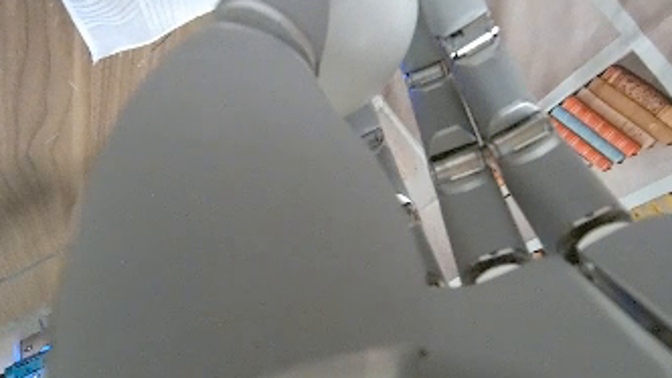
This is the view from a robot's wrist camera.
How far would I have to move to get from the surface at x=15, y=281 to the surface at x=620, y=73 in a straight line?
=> 31.1 inches.
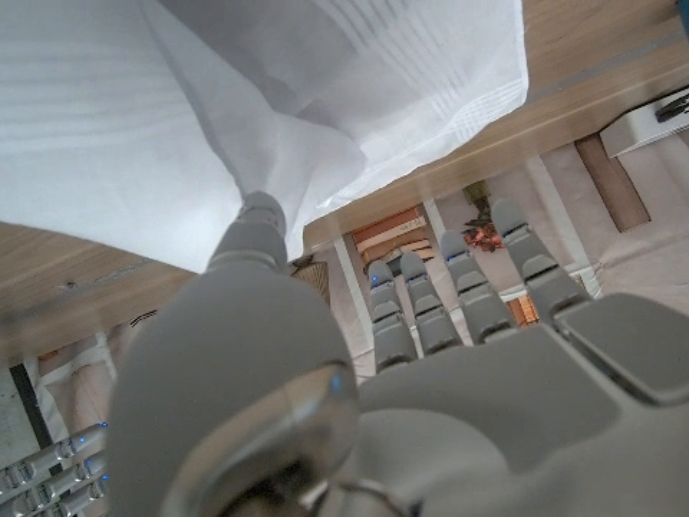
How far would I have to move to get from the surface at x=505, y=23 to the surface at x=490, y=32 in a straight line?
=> 0.3 inches.
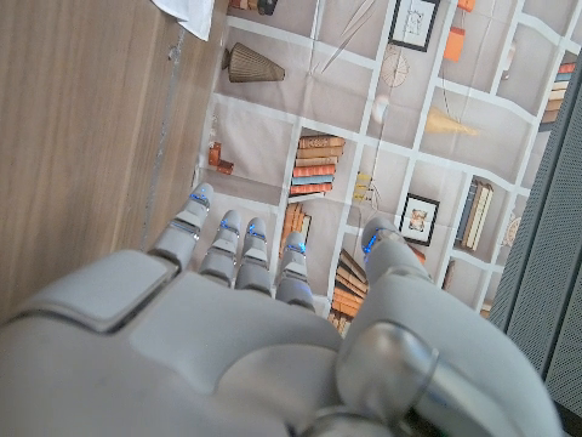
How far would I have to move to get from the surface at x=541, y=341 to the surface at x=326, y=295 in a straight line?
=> 47.3 inches.
